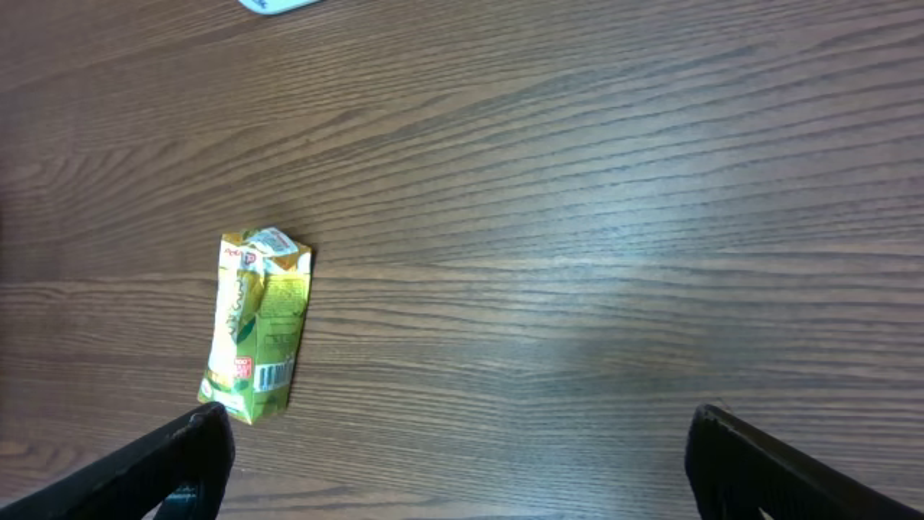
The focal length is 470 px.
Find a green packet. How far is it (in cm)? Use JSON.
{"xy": [264, 260], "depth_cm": 33.2}
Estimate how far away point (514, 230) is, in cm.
31.2
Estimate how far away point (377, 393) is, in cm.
34.0
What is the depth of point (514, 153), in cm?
31.4
